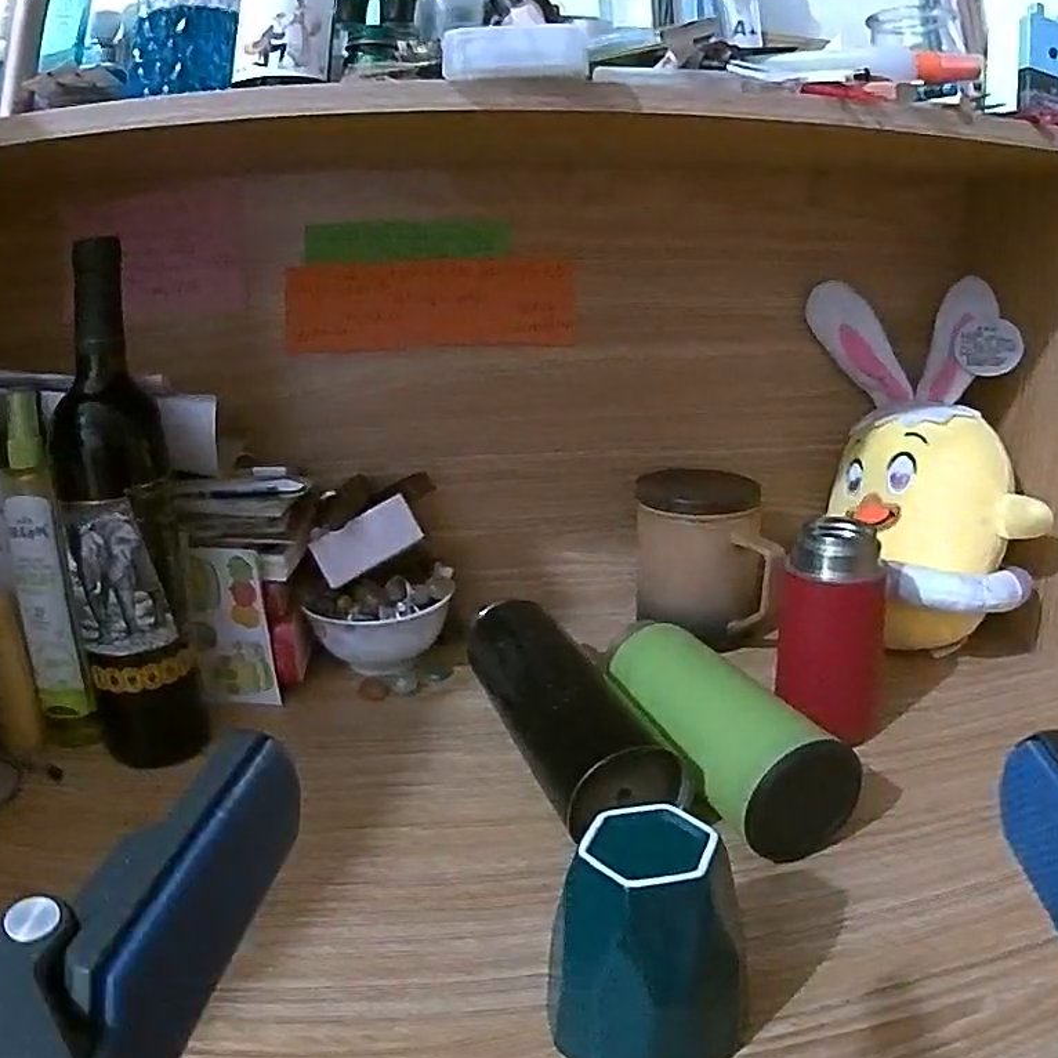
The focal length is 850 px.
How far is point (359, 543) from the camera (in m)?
0.54
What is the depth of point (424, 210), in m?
0.56
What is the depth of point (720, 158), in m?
0.54
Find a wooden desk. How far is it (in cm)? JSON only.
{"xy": [405, 988], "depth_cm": 28.8}
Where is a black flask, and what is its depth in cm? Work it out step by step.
Position in the image: (564, 705)
Edges: (522, 757), (622, 693)
Size in pixels = √((622 − 522)² + (757 − 693)²) = 119 px
Real size ≈ 6.1 cm
Distance from the camera = focal length × real size / size in pixels = 850 × 6.1 / 119 = 43.6 cm
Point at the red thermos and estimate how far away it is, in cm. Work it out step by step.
Position in the image: (829, 636)
Edges: (777, 627), (883, 632)
Size in pixels = √((883 − 777)² + (632 − 627)²) = 106 px
Real size ≈ 6.0 cm
Distance from the camera = focal length × real size / size in pixels = 850 × 6.0 / 106 = 48.1 cm
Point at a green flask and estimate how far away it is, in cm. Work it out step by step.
Position in the image: (736, 739)
Edges: (699, 778), (765, 688)
Size in pixels = √((765 − 699)² + (778 − 688)²) = 112 px
Real size ≈ 5.6 cm
Distance from the camera = focal length × real size / size in pixels = 850 × 5.6 / 112 = 42.5 cm
